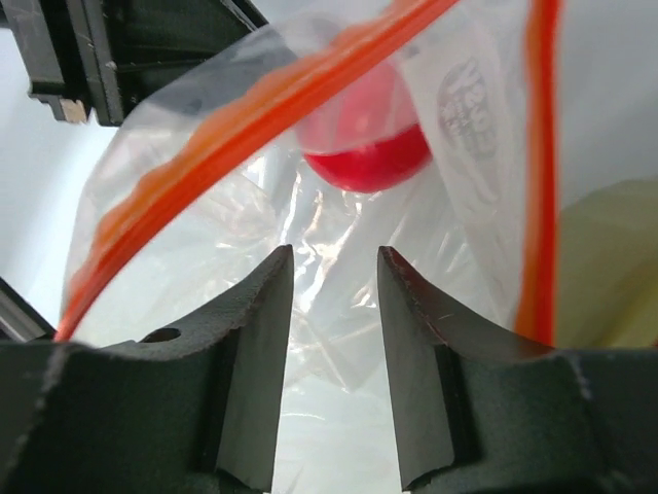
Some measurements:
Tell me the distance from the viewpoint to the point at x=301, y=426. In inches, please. 12.3 inches
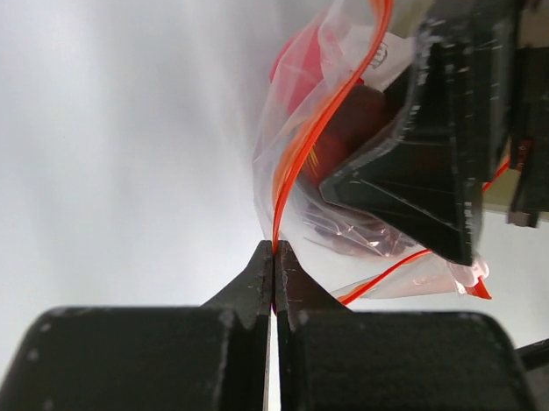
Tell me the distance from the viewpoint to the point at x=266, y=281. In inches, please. 3.9 inches
